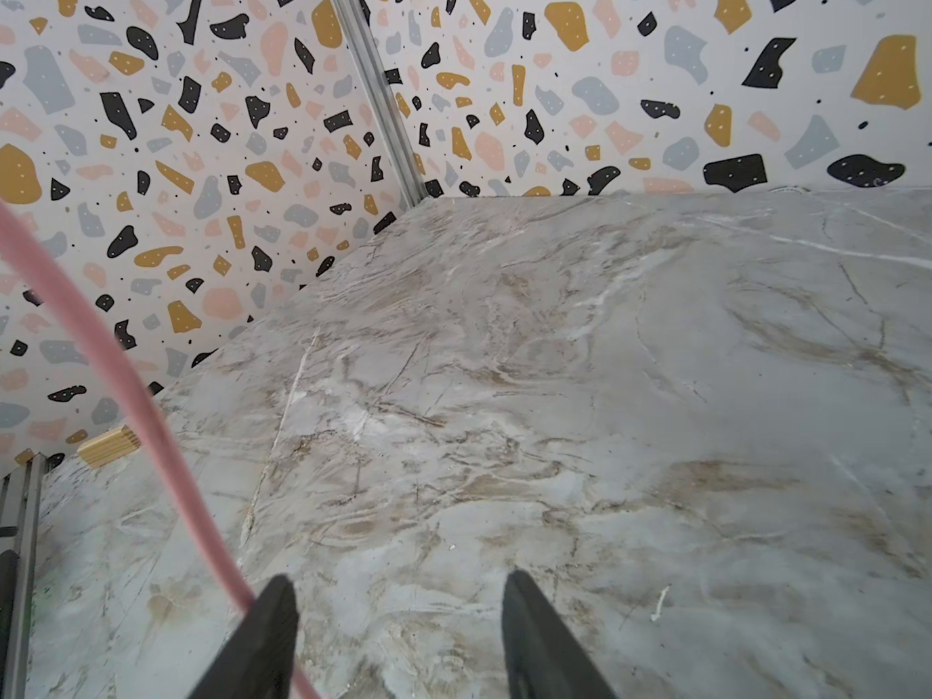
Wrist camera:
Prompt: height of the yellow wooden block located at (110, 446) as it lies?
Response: 25mm

